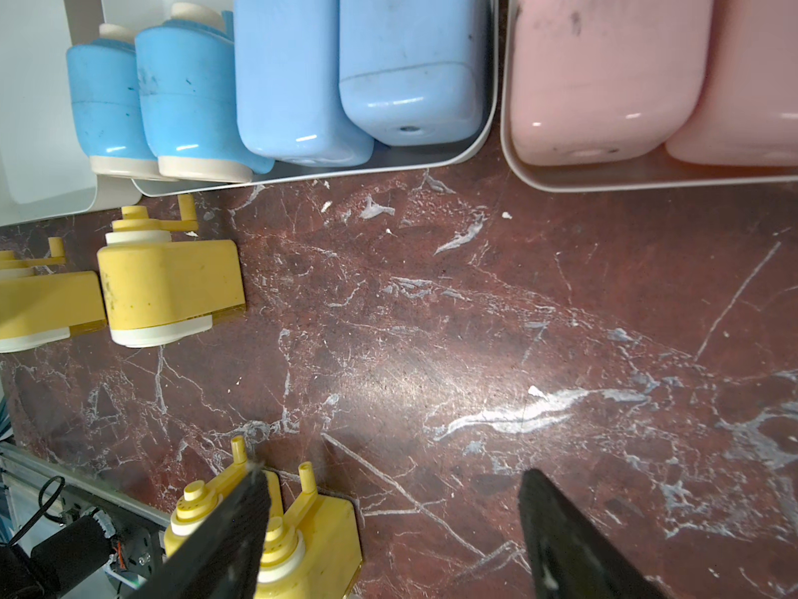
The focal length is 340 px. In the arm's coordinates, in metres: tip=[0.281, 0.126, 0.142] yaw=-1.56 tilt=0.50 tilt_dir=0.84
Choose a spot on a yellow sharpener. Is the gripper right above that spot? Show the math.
Yellow sharpener: pixel (32, 310)
Spot straight below the gripper: (471, 352)
Error right in the image ≈ -0.401 m
Error up in the image ≈ 0.004 m
Image right, in the arm's axes = (cos(yaw), sin(yaw)) = (cos(-1.56), sin(-1.56)) = (0.011, -1.000)
Image up, in the arm's axes = (-sin(yaw), cos(yaw)) = (1.000, 0.011)
Move = error right × image right + error up × image up = -0.401 × (0.011, -1.000) + 0.004 × (1.000, 0.011) = (0.000, 0.401) m
Goal = tip + move = (0.281, 0.126) + (0.000, 0.401) = (0.281, 0.527) m
Length of the move = √(0.000² + 0.401²) = 0.401 m
Lined up (within 0.02 m)? 0.401 ≥ 0.02, so no
